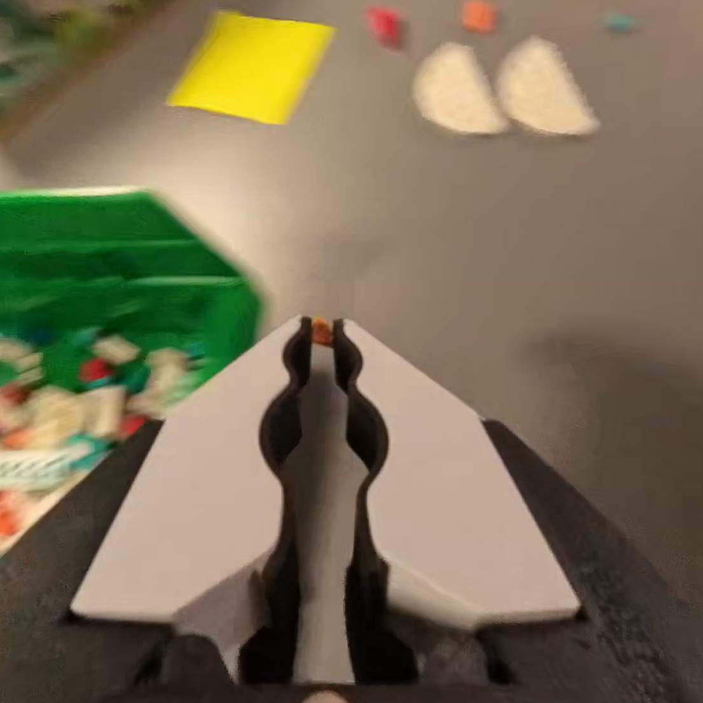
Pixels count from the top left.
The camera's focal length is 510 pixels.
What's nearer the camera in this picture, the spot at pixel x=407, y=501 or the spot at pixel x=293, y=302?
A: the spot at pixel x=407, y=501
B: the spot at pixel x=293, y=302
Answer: A
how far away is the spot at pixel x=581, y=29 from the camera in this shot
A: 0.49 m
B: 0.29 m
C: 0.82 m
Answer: B
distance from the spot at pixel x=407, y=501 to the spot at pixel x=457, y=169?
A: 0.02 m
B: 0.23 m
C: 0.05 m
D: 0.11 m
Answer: B
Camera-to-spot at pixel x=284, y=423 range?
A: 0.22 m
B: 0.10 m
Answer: B
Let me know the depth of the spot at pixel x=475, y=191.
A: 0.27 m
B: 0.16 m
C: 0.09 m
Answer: A
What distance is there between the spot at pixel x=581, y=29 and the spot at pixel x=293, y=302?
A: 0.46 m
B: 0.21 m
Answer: B
